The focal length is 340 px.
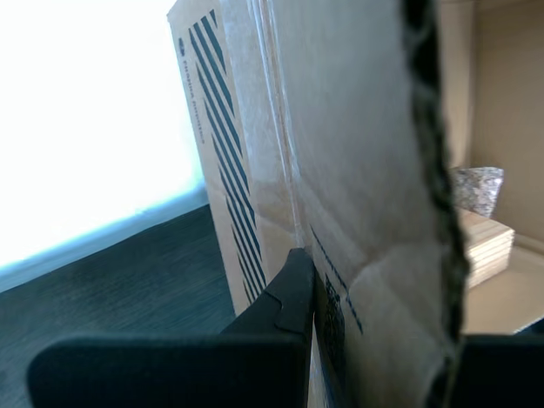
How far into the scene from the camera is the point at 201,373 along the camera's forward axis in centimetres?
3.4

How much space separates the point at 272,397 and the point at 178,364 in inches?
0.41

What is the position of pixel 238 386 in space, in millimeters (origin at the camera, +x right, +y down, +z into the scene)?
(-3, 19, 35)

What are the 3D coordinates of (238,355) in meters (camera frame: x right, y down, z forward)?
(-0.003, 0.015, 0.033)

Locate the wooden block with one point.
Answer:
[485,243]

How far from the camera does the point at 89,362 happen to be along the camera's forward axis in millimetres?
34

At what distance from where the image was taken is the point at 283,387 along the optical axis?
1.37 inches

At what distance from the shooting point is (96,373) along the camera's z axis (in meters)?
0.035

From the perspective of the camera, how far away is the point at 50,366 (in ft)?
0.113

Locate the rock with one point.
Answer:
(476,189)

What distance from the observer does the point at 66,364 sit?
34mm

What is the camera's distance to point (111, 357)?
0.034 meters

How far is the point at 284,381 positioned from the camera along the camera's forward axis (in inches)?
1.36
